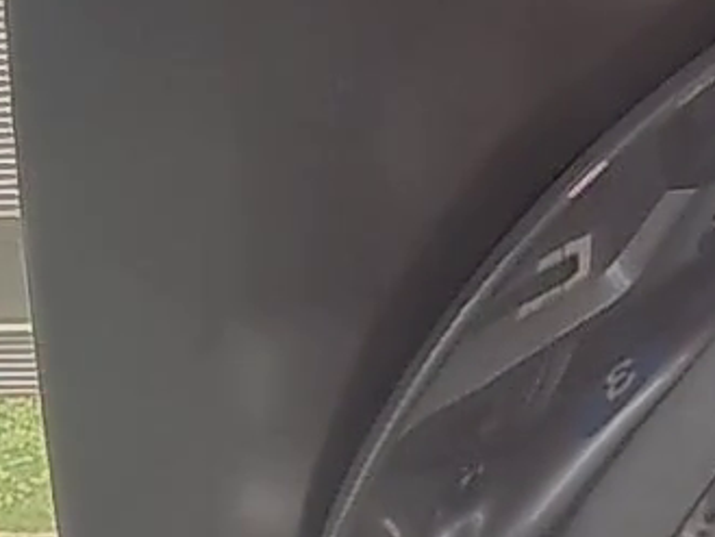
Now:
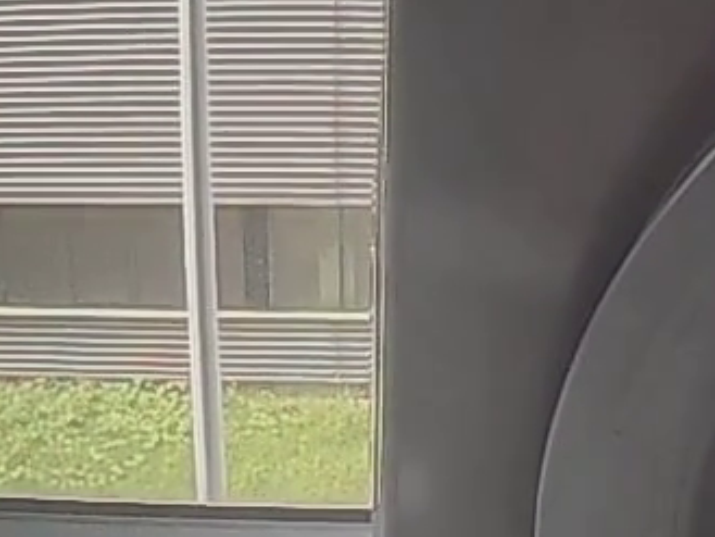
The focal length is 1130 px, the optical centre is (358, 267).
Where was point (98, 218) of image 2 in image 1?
out of view
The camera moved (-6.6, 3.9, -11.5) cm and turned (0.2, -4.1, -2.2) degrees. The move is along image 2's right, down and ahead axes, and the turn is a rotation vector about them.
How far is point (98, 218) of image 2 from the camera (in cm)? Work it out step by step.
Same point in image 1: out of view, so can't triangulate
Depth by eye: about 108.7 cm
